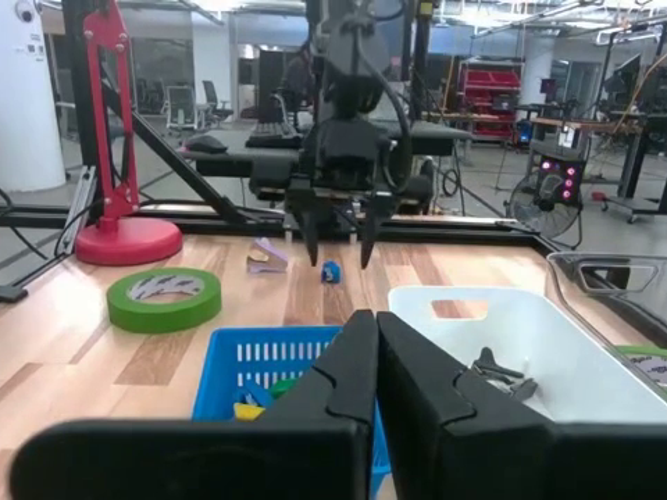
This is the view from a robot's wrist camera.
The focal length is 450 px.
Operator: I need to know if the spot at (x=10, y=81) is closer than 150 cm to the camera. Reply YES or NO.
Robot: NO
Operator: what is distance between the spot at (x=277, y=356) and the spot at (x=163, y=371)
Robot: It's about 0.109 m.
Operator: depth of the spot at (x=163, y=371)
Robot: 0.394 m or so.
